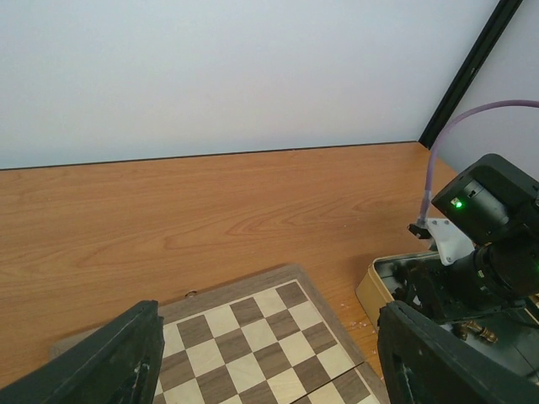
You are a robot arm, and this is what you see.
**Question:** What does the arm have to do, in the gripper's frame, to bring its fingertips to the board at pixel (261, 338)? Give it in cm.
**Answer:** 0.9 cm to the left, 20.8 cm down and 18.7 cm forward to reach the board.

